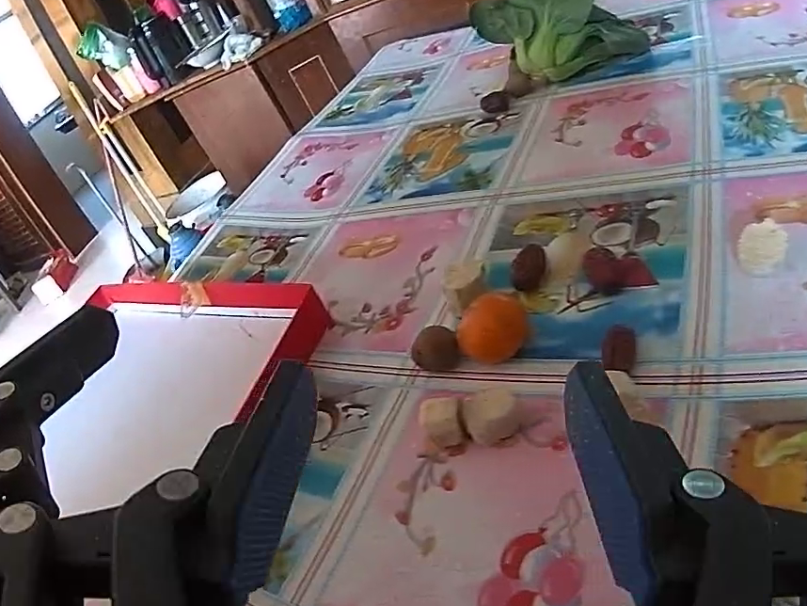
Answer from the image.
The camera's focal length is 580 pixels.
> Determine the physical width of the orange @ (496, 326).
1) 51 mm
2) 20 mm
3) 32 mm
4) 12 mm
3
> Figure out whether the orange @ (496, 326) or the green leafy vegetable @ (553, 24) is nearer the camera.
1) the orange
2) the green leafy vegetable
1
